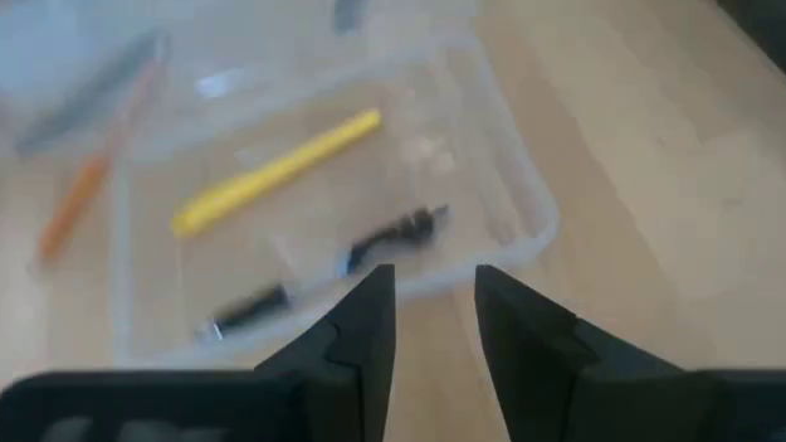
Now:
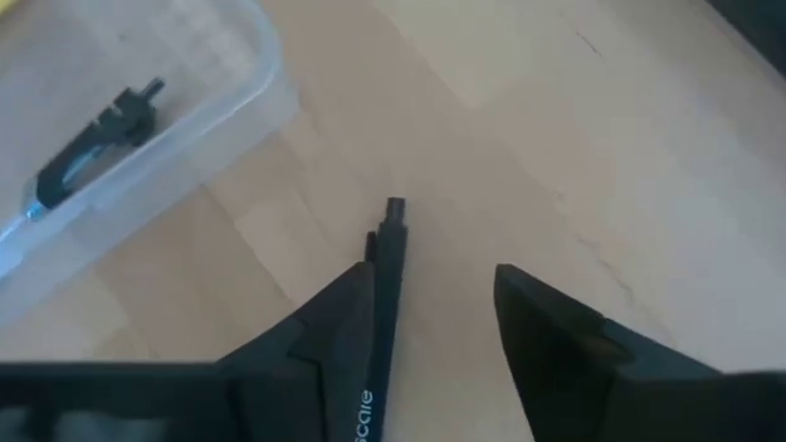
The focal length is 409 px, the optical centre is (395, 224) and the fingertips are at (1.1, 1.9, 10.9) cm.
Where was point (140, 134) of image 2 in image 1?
[419, 234]
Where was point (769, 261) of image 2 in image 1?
out of view
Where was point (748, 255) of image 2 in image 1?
out of view
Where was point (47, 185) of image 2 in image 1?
[354, 258]
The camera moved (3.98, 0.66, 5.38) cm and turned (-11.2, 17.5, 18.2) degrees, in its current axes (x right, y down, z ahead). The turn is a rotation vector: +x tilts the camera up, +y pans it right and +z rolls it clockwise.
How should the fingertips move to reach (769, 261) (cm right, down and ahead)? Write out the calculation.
Match in image 1: out of view, so can't triangulate
Depth ≈ 14.5 cm
Right of the camera = (x − centre x) × depth / focal length = (769 − 395) × 14.5 / 409 = 13.3 cm
Down from the camera = (y − centre y) × depth / focal length = (261 − 224) × 14.5 / 409 = 1.3 cm
From the fingertips = (right, down, depth) − fingertips = (13.3, 1.3, 14.5) − (1.1, 1.9, 10.9) = (12.2, -0.6, 3.6) cm
Would the fingertips close on that exact spot? no
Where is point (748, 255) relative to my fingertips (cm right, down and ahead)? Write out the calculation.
Match in image 1: out of view, so can't triangulate
Depth ≈ 14.5 cm
Right of the camera ≈ 12.7 cm
Down from the camera ≈ 1.1 cm
From the fingertips = (right, down, depth) − fingertips = (12.7, 1.1, 14.5) − (1.1, 1.9, 10.9) = (11.6, -0.8, 3.6) cm
Would the fingertips close on that exact spot? no
